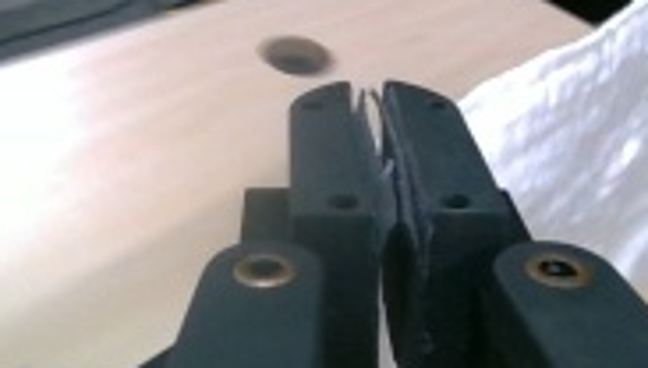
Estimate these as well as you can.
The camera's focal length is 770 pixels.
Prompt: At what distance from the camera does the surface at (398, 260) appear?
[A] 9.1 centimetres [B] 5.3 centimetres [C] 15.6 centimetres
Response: A

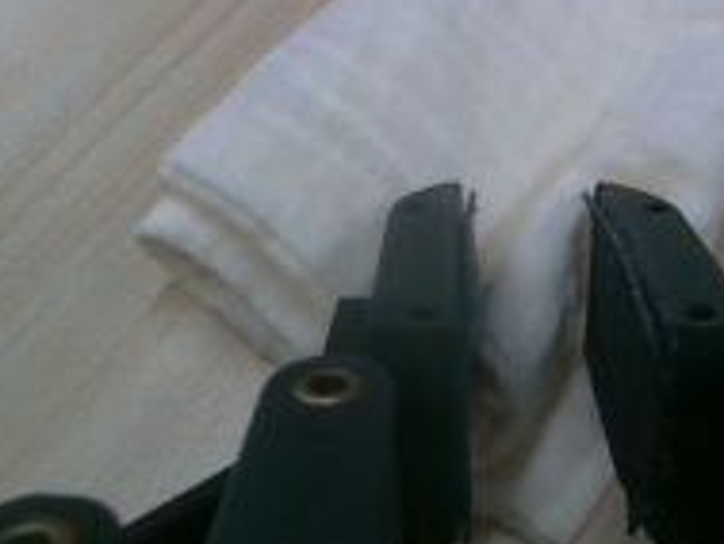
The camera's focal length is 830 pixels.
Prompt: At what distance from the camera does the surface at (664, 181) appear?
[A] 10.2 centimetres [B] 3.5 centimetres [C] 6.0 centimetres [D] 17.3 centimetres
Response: A

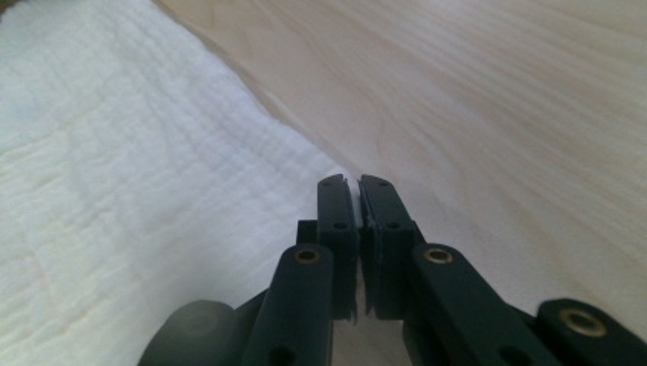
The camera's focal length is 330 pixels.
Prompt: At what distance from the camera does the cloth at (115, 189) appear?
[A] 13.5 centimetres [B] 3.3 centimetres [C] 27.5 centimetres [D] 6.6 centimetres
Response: A

